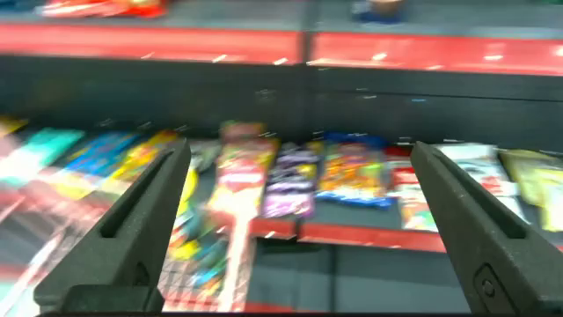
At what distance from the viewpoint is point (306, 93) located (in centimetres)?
76.8

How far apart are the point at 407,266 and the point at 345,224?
1.652 feet

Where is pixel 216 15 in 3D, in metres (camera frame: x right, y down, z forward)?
(-0.097, -0.218, 0.418)

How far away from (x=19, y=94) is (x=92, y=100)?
248 mm

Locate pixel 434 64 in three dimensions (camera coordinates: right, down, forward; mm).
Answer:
(192, -127, 364)

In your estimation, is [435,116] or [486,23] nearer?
[486,23]

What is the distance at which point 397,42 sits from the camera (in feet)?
1.19

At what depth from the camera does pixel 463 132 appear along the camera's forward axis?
31.06 inches

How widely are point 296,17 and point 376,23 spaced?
0.367ft

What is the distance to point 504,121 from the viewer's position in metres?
0.75

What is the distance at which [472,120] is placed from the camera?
76.0 centimetres

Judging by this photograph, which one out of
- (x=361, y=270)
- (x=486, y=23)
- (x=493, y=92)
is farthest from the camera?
(x=361, y=270)

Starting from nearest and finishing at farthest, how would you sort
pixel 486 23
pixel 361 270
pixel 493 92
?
pixel 486 23
pixel 493 92
pixel 361 270

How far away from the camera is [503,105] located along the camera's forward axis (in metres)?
0.72

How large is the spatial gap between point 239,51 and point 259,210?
14.59 inches

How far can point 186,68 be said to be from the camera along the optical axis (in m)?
0.76

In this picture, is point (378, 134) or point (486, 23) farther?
point (378, 134)

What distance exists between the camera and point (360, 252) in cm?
100.1

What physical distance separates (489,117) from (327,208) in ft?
1.64

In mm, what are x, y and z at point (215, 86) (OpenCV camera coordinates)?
(-188, -214, 790)

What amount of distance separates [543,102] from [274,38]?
0.72 metres

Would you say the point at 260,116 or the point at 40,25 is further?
the point at 260,116

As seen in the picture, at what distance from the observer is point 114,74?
803mm
